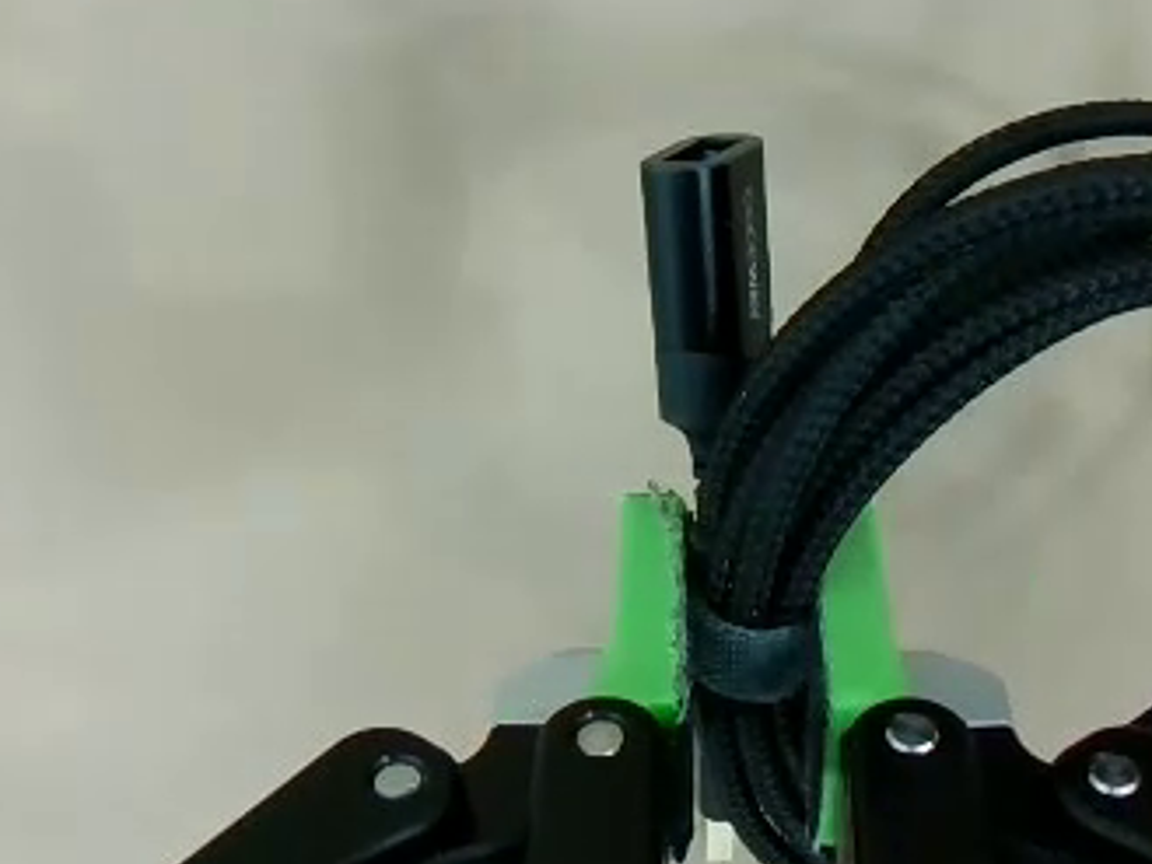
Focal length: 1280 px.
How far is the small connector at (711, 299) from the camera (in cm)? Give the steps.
Physical size ≈ 1.3 cm
Edges: (653, 304), (768, 295)
Size in pixels = √((768 - 653)² + (304 - 295)²) = 115 px
Depth = focal length · physical size / size in pixels = 1280 · 1.3 / 115 = 14.5 cm
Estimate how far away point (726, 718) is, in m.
0.141
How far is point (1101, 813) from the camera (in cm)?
9.4
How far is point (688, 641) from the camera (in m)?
0.134
